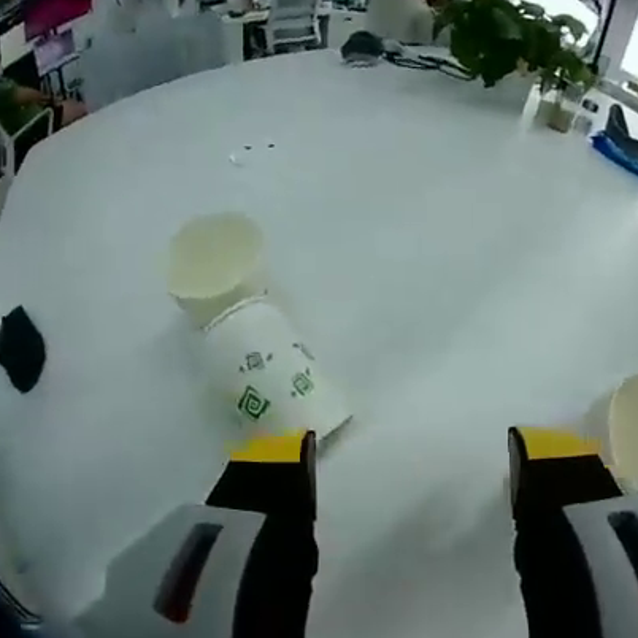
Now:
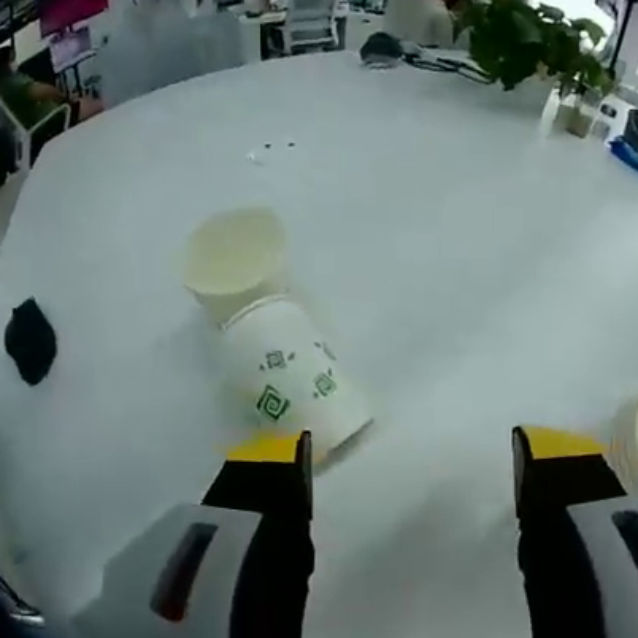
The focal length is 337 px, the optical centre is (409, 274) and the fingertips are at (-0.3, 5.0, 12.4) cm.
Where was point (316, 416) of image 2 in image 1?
[295, 415]
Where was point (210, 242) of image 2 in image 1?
[190, 247]
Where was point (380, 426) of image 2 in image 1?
[360, 422]
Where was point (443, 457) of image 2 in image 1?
[428, 454]
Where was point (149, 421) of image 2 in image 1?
[137, 424]
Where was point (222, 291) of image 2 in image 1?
[201, 295]
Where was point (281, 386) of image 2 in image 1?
[261, 386]
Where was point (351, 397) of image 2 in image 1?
[329, 395]
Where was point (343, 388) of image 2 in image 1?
[321, 386]
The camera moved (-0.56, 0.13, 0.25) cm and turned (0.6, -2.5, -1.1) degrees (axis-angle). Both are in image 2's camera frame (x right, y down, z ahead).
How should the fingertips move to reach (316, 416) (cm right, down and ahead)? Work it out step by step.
In image 1: (295, 415)
Lens distortion: too large to triangulate
Depth by eye ≈ 14.7 cm
Right of the camera ≈ -4.4 cm
Down from the camera ≈ 6.8 cm
From the fingertips = (right, down, depth) - fingertips = (-4.4, 6.8, 14.7) - (-0.3, 5.0, 12.4) = (-4.1, 1.8, 2.3) cm
Between the fingers? no
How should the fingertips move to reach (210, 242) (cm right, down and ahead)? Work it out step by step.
In image 1: (190, 247)
Lens distortion: too large to triangulate
Depth by eye ≈ 17.5 cm
Right of the camera ≈ -11.9 cm
Down from the camera ≈ -1.9 cm
From the fingertips = (right, down, depth) - fingertips = (-11.9, -1.9, 17.5) - (-0.3, 5.0, 12.4) = (-11.6, -6.9, 5.1) cm
Between the fingers? no
